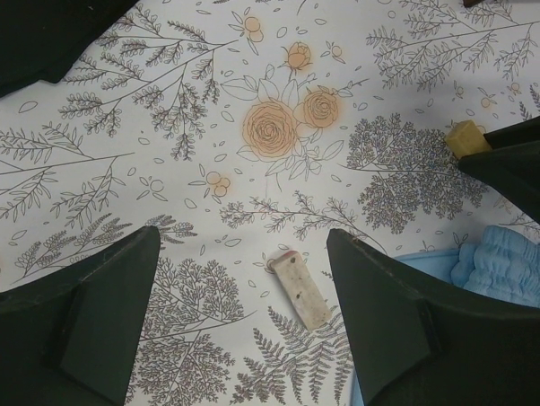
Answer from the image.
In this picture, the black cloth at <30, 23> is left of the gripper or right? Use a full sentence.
Relative to the end effector, the black cloth at <30, 23> falls on the left.
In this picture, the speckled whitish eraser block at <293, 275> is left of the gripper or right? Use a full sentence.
Relative to the end effector, the speckled whitish eraser block at <293, 275> falls on the right.
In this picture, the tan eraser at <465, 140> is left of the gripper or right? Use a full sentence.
Relative to the end effector, the tan eraser at <465, 140> falls on the right.
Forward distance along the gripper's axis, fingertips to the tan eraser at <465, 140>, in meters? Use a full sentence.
The tan eraser at <465, 140> lies ahead of the gripper tips, along the gripper axis, by 0.120 m.
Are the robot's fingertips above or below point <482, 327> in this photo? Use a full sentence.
The robot's fingertips appear above point <482, 327> in the photo.
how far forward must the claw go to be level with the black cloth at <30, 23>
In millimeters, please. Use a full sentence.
The remaining forward travel before the fingers are even with the black cloth at <30, 23> is 114 mm.
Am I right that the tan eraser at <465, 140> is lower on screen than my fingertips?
No.
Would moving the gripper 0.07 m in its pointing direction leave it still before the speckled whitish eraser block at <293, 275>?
No.
